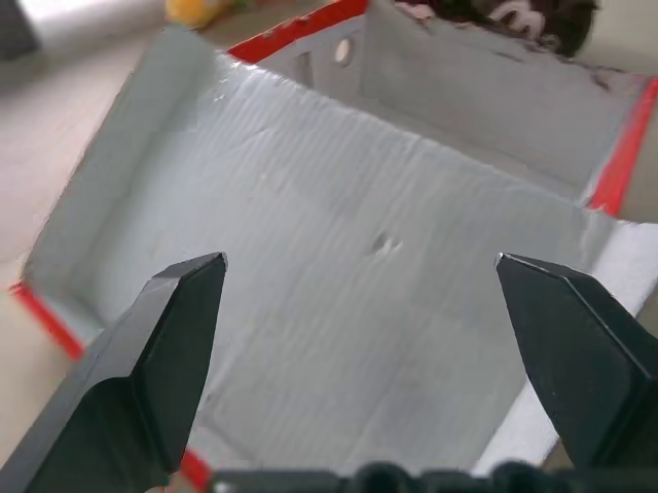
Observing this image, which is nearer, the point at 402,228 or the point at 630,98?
the point at 402,228

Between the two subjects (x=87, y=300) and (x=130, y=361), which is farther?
(x=87, y=300)

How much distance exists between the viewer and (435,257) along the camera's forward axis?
14.5 centimetres

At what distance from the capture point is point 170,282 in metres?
0.077

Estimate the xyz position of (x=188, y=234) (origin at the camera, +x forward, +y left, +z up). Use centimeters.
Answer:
(17.7, 6.1, 0.6)

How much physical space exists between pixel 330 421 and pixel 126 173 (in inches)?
5.83

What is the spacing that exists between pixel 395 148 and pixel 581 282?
9.8cm

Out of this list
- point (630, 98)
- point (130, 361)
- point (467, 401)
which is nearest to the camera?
point (130, 361)

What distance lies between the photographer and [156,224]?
0.185 meters

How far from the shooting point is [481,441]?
12.8 centimetres

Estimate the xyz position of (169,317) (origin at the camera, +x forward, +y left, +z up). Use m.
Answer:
(0.069, 0.027, -0.012)

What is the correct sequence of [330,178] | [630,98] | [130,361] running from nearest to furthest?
[130,361] < [330,178] < [630,98]

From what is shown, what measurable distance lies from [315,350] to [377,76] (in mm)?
237

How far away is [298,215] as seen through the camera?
164 millimetres

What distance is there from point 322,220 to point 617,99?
0.197 metres

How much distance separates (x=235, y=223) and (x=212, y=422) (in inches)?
3.09

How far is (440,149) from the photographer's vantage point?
0.501 ft

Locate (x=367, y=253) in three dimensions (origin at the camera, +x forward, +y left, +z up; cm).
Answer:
(15.2, -1.5, -0.2)

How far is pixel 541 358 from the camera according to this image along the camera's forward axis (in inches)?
3.33

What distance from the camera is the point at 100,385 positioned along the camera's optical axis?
0.189ft

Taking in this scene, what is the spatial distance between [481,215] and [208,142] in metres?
0.125

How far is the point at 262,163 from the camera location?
17.5 centimetres

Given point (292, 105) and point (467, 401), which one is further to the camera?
point (292, 105)
